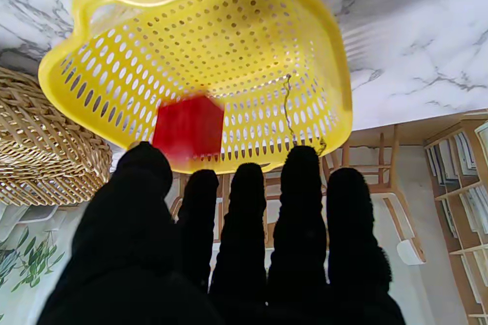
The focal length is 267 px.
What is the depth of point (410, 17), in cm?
17.3
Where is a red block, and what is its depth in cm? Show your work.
Location: (189, 126)
Edge pixels: (155, 124), (222, 131)
Size in pixels = sqrt((222 - 155)^2 + (131 - 124)^2) = 67 px
Real size ≈ 5.6 cm
Depth = focal length * real size / size in pixels = 267 * 5.6 / 67 = 22.3 cm
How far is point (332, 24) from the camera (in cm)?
10.3
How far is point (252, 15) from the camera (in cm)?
17.3
